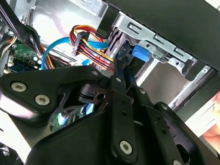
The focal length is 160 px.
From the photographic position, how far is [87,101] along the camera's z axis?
0.369 feet

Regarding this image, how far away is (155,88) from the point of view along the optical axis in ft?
0.822

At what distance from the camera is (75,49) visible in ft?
0.496

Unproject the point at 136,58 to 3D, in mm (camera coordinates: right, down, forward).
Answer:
(26, -23, 156)

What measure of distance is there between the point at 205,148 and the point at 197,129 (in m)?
0.396

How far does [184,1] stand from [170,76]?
125mm

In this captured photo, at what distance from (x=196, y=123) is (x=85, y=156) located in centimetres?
43.4

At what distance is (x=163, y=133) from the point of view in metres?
0.082

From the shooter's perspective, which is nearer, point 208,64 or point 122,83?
point 122,83

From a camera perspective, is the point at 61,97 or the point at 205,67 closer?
the point at 61,97

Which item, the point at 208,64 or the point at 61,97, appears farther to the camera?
the point at 208,64

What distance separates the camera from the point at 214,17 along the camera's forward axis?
0.118 meters

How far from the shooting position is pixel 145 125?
3.64 inches

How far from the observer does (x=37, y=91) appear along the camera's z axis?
0.074m

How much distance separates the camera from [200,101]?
15.7cm

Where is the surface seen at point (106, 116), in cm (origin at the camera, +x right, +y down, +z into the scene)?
(-0.2, 1.8, 8.6)

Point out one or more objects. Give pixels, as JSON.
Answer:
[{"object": "light-blue cable", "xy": [51, 45]}]
